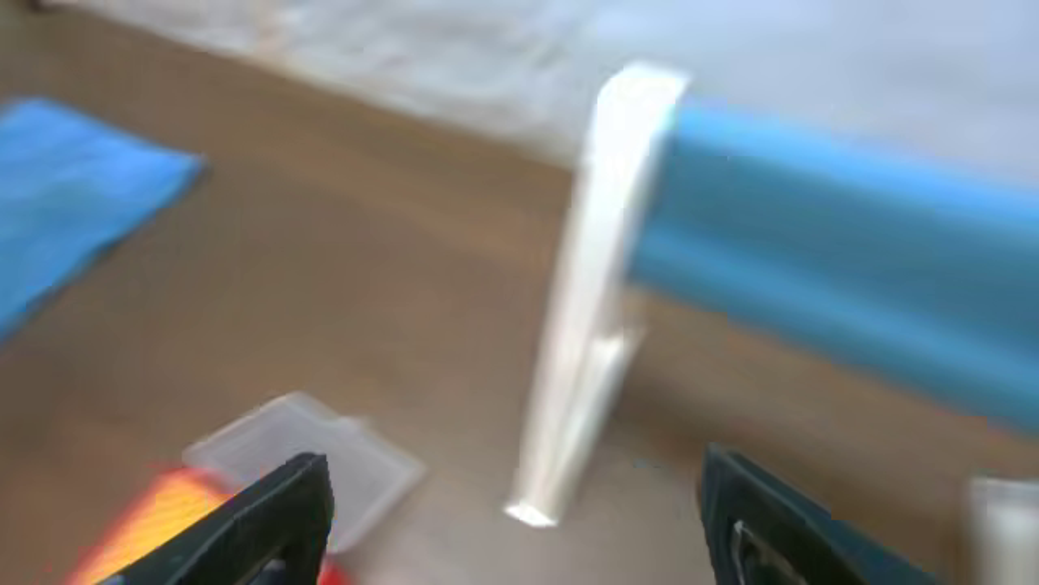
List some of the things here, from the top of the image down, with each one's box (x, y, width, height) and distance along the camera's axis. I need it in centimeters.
- blue cloth: [0, 99, 201, 241]; 55.6 cm
- blue cloth: [633, 107, 406, 325]; 16.2 cm
- clear plastic container: [183, 392, 241, 160]; 37.6 cm

